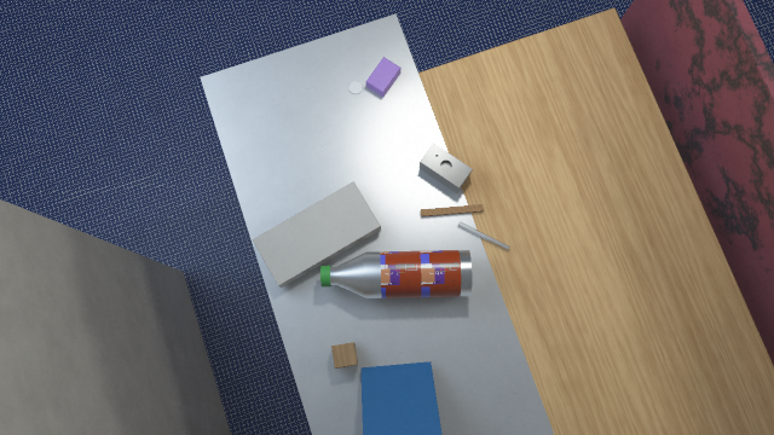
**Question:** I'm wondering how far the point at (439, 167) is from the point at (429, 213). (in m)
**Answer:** 0.070 m

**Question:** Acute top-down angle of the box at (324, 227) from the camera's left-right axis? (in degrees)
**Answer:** 31 deg

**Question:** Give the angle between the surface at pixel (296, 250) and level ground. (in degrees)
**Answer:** 0 deg

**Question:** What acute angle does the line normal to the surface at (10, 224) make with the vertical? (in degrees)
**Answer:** 90 deg

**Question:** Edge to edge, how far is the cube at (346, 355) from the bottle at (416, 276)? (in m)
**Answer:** 0.063 m

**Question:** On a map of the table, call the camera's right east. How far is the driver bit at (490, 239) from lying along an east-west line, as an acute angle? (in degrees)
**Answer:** 27 deg

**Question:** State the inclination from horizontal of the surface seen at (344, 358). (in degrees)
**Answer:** 0 deg

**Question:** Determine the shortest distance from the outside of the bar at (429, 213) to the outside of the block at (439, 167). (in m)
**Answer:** 0.020 m

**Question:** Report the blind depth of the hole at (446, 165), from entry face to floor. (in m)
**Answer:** 0.009 m

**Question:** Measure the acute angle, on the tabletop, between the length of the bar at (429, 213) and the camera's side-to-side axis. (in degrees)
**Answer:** 5 deg

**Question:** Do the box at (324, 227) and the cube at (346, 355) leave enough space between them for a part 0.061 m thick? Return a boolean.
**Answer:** true

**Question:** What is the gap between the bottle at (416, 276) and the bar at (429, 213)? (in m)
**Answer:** 0.059 m

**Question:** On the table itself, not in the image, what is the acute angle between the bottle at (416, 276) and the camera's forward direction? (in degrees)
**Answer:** 89 deg

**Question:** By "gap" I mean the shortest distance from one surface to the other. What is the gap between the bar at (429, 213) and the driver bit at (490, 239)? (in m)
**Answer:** 0.012 m

